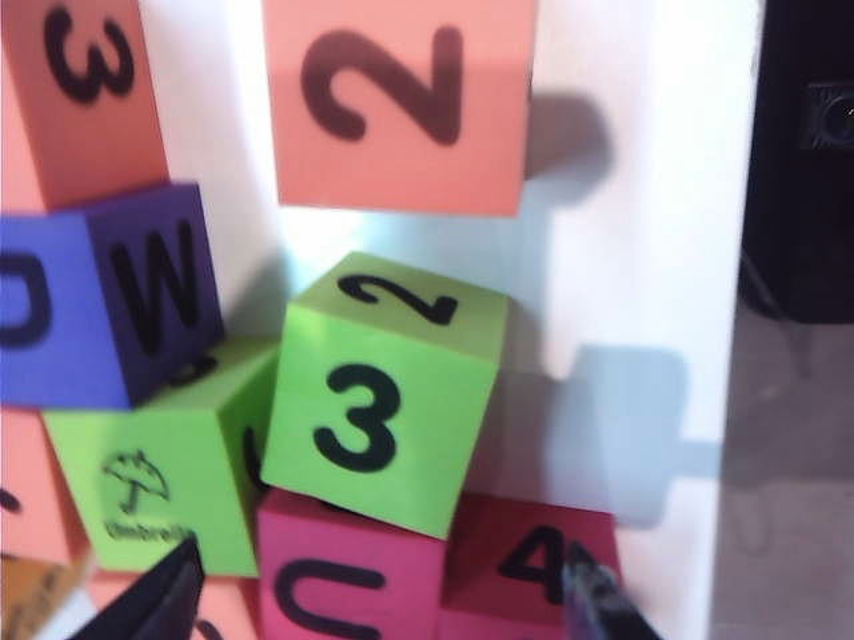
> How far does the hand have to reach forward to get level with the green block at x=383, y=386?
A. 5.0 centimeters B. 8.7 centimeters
A.
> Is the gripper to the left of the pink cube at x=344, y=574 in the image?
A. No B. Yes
A.
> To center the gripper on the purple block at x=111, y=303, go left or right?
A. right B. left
B.
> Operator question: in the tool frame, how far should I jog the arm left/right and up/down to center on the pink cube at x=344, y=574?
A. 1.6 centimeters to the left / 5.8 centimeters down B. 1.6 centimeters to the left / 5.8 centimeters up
A.
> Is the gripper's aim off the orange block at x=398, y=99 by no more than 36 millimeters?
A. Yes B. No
B.
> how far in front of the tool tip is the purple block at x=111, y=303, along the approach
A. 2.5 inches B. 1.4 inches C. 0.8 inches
A.
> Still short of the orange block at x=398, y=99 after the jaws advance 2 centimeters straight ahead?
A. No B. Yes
B.
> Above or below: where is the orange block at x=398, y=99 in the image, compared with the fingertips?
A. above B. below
A.
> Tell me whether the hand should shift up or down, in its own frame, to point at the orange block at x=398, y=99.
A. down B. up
B.
